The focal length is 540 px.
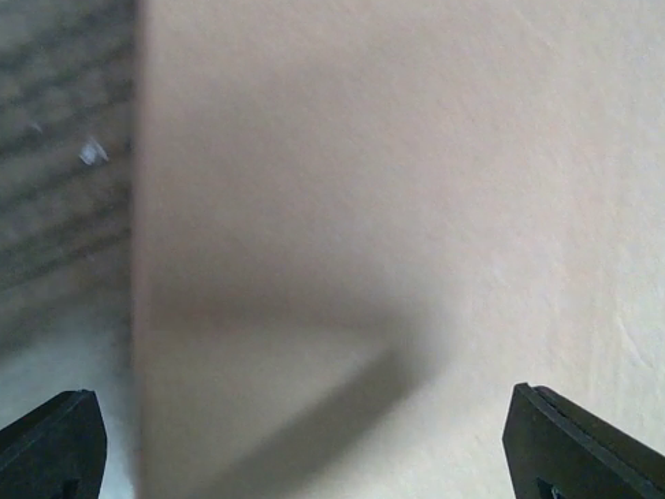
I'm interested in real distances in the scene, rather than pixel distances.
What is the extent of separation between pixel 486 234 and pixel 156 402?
0.113 m

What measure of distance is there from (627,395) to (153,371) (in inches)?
7.36

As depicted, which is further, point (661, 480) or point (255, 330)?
point (255, 330)

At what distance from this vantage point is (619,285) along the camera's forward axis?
21.1 cm

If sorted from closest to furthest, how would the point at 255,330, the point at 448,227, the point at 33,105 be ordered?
1. the point at 33,105
2. the point at 255,330
3. the point at 448,227

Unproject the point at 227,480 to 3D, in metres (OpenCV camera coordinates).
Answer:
(-0.029, 0.063, 0.148)

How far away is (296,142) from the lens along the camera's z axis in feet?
0.475

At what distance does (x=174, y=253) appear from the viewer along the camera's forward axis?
0.444 feet

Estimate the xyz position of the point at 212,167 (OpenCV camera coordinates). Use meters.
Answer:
(-0.031, -0.021, 0.137)

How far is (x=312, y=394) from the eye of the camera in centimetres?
15.6

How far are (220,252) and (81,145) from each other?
0.043 meters

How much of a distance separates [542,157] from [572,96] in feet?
0.082

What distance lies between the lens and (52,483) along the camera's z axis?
7.7cm

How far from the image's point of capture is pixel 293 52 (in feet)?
0.464

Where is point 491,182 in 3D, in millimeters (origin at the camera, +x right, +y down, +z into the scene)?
(52, -22, 177)

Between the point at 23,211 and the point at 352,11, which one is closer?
the point at 23,211

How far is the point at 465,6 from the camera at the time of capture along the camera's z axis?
0.536ft

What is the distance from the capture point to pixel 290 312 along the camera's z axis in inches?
5.90

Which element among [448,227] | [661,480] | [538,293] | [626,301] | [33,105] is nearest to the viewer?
[661,480]

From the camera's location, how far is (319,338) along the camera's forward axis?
15.5cm

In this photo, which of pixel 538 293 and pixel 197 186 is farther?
pixel 538 293

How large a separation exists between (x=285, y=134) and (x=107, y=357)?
0.245 ft

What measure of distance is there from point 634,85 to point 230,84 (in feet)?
0.505
